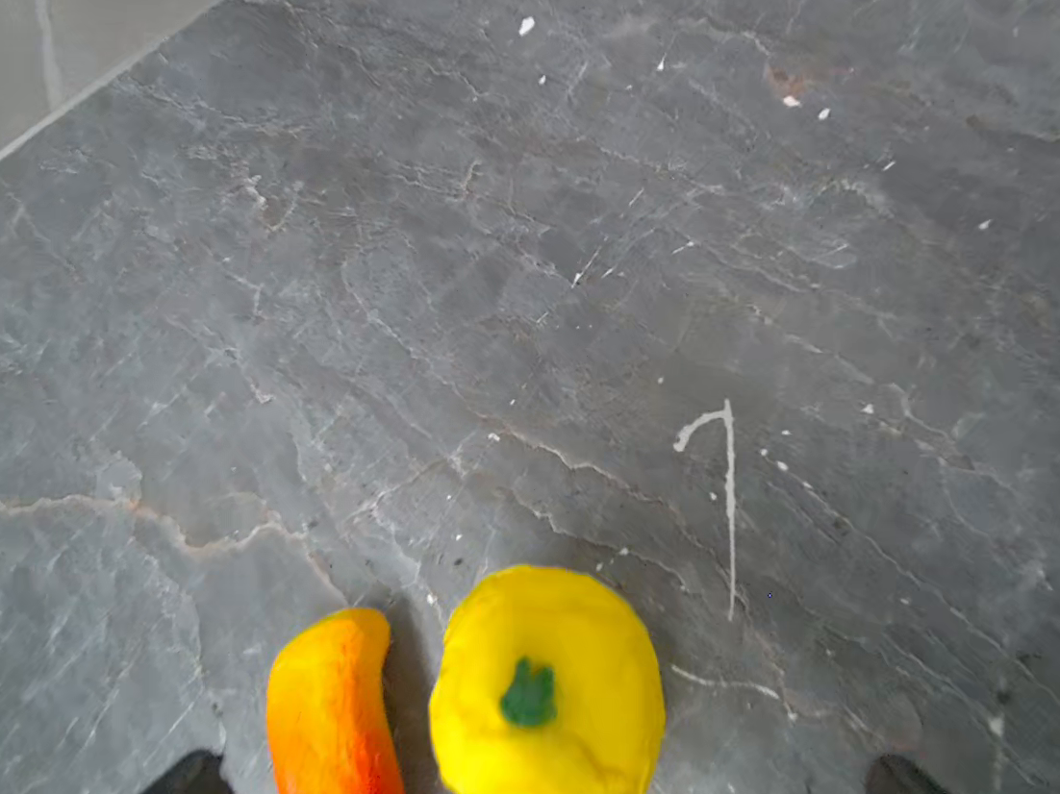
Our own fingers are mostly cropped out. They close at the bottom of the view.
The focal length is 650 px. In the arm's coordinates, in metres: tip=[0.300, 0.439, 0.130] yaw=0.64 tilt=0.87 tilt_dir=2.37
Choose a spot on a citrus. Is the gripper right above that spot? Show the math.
Citrus: pixel (551, 700)
Where the gripper would land: (600, 746)
Offset right in the image ≈ -0.011 m
Offset up in the image ≈ 0.009 m
Image right, in the arm's axes = (cos(yaw), sin(yaw)) = (cos(0.64), sin(0.64)) = (0.802, 0.597)
Image up, in the arm's axes = (-sin(yaw), cos(yaw)) = (-0.597, 0.802)
Move = offset right × image right + offset up × image up = -0.011 × (0.802, 0.597) + 0.009 × (-0.597, 0.802) = (-0.014, 0.001) m
New position = tip + move = (0.300, 0.439) + (-0.014, 0.001) = (0.286, 0.440) m
Length of the move = √((-0.014)² + 0.001²) = 0.014 m
Lined up (within 0.02 m)? 0.014 < 0.02, so yes
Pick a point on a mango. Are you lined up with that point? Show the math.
Mango: pixel (340, 765)
Where the gripper would land: (600, 746)
Offset right in the image ≈ -0.078 m
Offset up in the image ≈ -0.006 m
Image right, in the arm's axes = (cos(yaw), sin(yaw)) = (cos(0.64), sin(0.64)) = (0.802, 0.597)
Image up, in the arm's axes = (-sin(yaw), cos(yaw)) = (-0.597, 0.802)
Move = offset right × image right + offset up × image up = -0.078 × (0.802, 0.597) + (-0.006) × (-0.597, 0.802) = (-0.059, -0.051) m
New position = tip + move = (0.300, 0.439) + (-0.059, -0.051) = (0.241, 0.388) m
Length of the move = √((-0.059)² + (-0.051)²) = 0.078 m
Lined up (within 0.02 m)? 0.078 ≥ 0.02, so no
